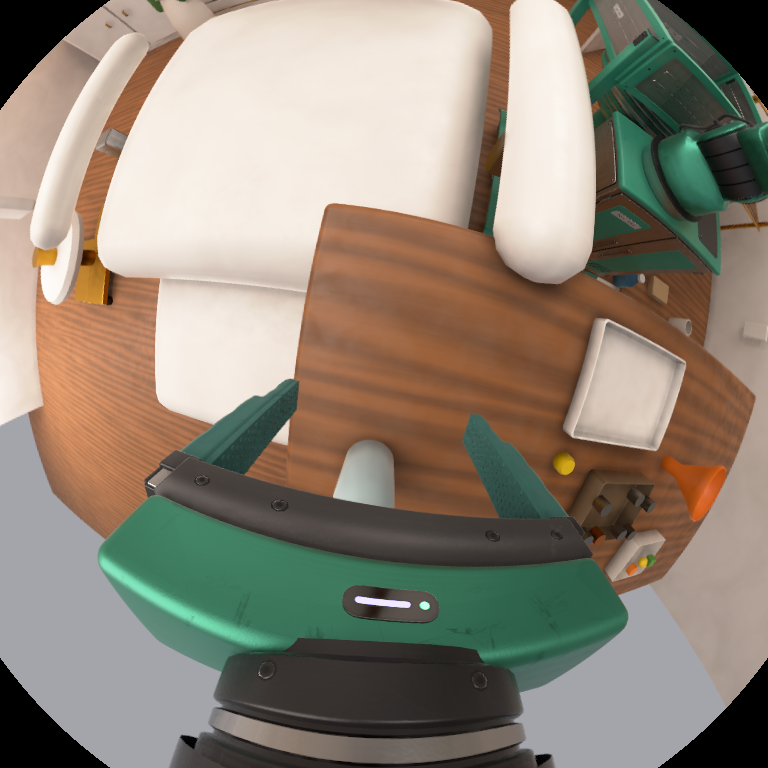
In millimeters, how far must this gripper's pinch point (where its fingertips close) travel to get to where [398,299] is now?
183

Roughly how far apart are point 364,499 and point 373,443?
0.119m

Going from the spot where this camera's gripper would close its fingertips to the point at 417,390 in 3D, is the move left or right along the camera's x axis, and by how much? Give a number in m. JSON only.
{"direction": "right", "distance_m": 0.044}

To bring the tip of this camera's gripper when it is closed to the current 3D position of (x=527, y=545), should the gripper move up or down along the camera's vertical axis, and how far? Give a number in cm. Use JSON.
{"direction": "down", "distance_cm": 2.5}

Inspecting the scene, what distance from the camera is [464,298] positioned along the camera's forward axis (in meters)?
0.336

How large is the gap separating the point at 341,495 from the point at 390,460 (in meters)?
0.104

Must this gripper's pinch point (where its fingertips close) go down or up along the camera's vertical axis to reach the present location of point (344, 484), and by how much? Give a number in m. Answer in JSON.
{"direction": "down", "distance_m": 0.086}

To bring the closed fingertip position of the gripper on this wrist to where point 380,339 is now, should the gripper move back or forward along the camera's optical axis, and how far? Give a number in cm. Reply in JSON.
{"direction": "forward", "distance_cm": 14.5}

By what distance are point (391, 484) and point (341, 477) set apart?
0.189 feet

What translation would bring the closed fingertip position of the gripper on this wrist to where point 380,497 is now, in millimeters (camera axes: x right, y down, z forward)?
(-3, 93, 63)

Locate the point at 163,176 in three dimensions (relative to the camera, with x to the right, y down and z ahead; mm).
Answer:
(-458, -431, 349)

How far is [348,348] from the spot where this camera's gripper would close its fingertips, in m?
0.169

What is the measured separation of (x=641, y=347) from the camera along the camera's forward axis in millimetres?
335

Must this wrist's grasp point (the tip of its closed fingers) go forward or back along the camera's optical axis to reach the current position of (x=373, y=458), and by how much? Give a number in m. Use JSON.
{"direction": "forward", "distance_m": 0.128}

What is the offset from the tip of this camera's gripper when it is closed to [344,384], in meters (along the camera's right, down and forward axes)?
(-0.051, -0.020, 0.162)

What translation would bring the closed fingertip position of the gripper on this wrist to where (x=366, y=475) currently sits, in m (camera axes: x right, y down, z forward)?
(-0.018, 0.078, 0.089)

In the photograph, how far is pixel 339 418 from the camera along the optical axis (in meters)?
0.381

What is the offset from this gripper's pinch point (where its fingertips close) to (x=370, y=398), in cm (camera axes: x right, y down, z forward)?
(-1.7, -0.2, 16.6)

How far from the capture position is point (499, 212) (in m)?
0.276

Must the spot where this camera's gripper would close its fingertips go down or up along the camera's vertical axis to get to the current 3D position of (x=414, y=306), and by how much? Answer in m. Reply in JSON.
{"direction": "up", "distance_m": 0.117}
